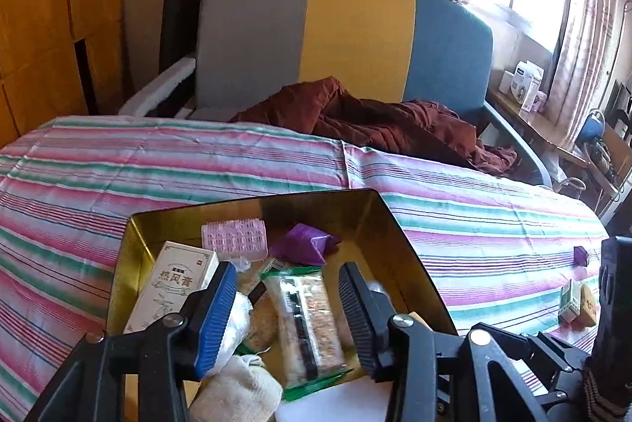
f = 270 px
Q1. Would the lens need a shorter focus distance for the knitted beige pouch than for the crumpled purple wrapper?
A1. Yes

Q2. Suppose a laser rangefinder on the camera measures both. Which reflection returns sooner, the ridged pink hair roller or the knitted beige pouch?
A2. The knitted beige pouch

